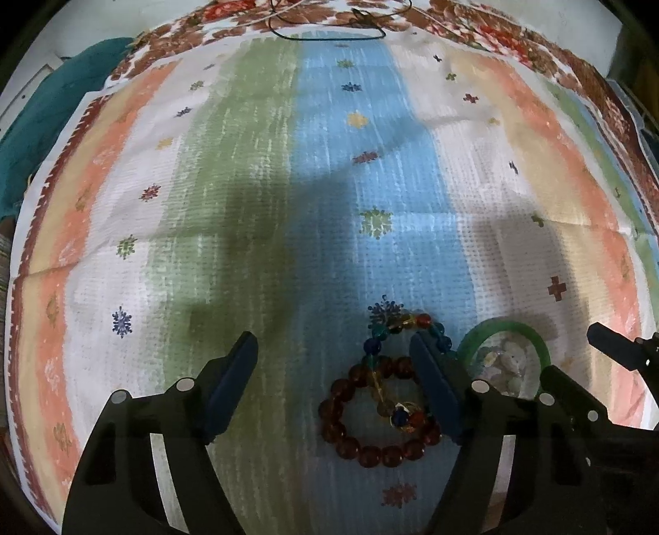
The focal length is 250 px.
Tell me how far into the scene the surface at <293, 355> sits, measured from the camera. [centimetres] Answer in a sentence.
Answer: The z-distance from the camera to the surface at <293, 355> is 13.5 centimetres.
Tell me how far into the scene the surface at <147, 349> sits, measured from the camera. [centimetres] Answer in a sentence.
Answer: The z-distance from the camera to the surface at <147, 349> is 12.9 centimetres.
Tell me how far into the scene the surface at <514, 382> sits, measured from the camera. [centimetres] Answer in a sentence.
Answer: The z-distance from the camera to the surface at <514, 382> is 12.3 centimetres.
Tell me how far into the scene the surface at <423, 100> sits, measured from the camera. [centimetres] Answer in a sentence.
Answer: The z-distance from the camera to the surface at <423, 100> is 20.9 centimetres.
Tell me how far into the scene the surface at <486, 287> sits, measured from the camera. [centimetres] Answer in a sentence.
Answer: The z-distance from the camera to the surface at <486, 287> is 14.4 centimetres.
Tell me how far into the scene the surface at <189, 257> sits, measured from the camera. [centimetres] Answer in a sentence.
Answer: The z-distance from the camera to the surface at <189, 257> is 15.1 centimetres.
